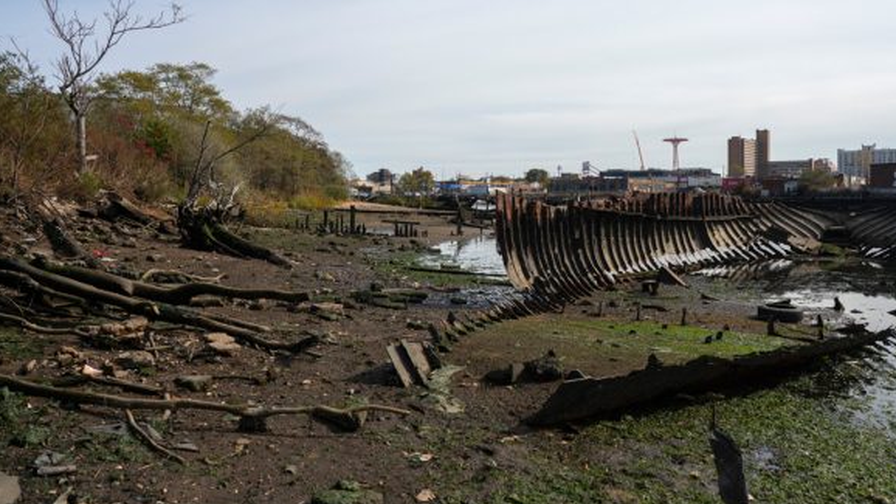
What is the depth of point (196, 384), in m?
6.578
